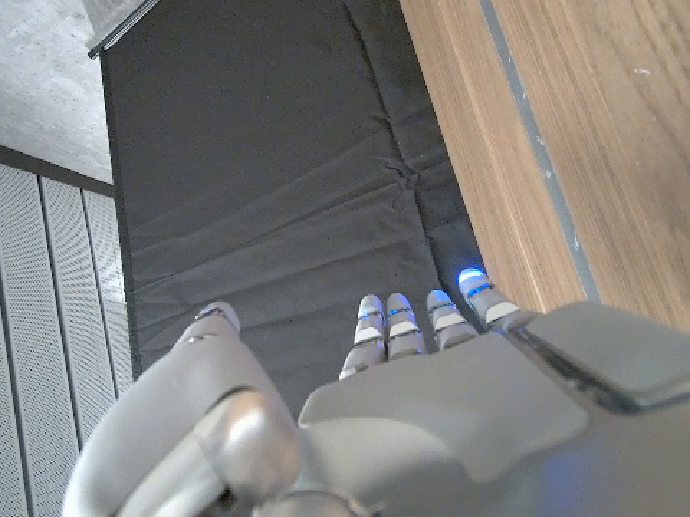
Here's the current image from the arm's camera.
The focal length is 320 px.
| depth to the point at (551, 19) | 210 millimeters |
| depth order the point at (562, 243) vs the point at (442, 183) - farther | the point at (442, 183) |
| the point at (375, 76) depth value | 672 millimeters |
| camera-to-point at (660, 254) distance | 176 millimeters |
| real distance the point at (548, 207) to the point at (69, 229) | 1855 millimeters |
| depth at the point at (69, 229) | 1408 millimeters |
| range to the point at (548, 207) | 275 millimeters |
